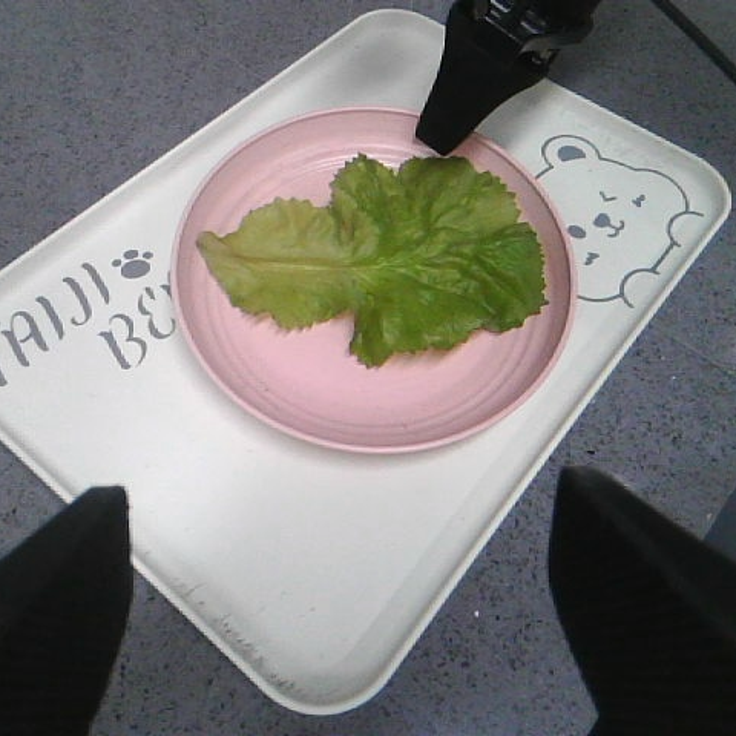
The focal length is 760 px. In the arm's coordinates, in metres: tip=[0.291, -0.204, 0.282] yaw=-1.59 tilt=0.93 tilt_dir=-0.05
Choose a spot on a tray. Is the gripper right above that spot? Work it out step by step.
Tray: pixel (308, 555)
Going straight down, the gripper lands at: (300, 692)
Offset right in the image ≈ 0.002 m
Offset up in the image ≈ 0.053 m
Image right, in the arm's axes = (cos(yaw), sin(yaw)) = (cos(-1.59), sin(-1.59)) = (-0.019, -1.000)
Image up, in the arm's axes = (-sin(yaw), cos(yaw)) = (1.000, -0.019)
Move = offset right * image right + offset up * image up = 0.002 * (-0.019, -1.000) + 0.053 * (1.000, -0.019) = (0.053, -0.003) m
Target = tip + move = (0.291, -0.204) + (0.053, -0.003) = (0.344, -0.207) m
Distance to move = sqrt(0.053^2 + (-0.003)^2) = 0.053 m
Lined up (within 0.02 m)? 0.053 >= 0.02, so no
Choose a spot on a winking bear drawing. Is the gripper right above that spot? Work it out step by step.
Winking bear drawing: pixel (621, 210)
Going straight down, the gripper lands at: (300, 692)
Offset right in the image ≈ 0.178 m
Offset up in the image ≈ 0.254 m
Image right, in the arm's axes = (cos(yaw), sin(yaw)) = (cos(-1.59), sin(-1.59)) = (-0.019, -1.000)
Image up, in the arm's axes = (-sin(yaw), cos(yaw)) = (1.000, -0.019)
Move = offset right * image right + offset up * image up = 0.178 * (-0.019, -1.000) + 0.254 * (1.000, -0.019) = (0.251, -0.183) m
Target = tip + move = (0.291, -0.204) + (0.251, -0.183) = (0.542, -0.387) m
Distance to move = sqrt(0.251^2 + (-0.183)^2) = 0.311 m
Lined up (within 0.02 m)? 0.311 >= 0.02, so no
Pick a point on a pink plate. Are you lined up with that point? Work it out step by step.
Pink plate: pixel (298, 379)
Going straight down, the gripper lands at: (300, 692)
Offset right in the image ≈ -0.005 m
Offset up in the image ≈ 0.140 m
Image right, in the arm's axes = (cos(yaw), sin(yaw)) = (cos(-1.59), sin(-1.59)) = (-0.019, -1.000)
Image up, in the arm's axes = (-sin(yaw), cos(yaw)) = (1.000, -0.019)
Move = offset right * image right + offset up * image up = -0.005 * (-0.019, -1.000) + 0.140 * (1.000, -0.019) = (0.140, 0.002) m
Target = tip + move = (0.291, -0.204) + (0.140, 0.002) = (0.431, -0.202) m
Distance to move = sqrt(0.140^2 + 0.002^2) = 0.140 m
Lined up (within 0.02 m)? 0.140 >= 0.02, so no
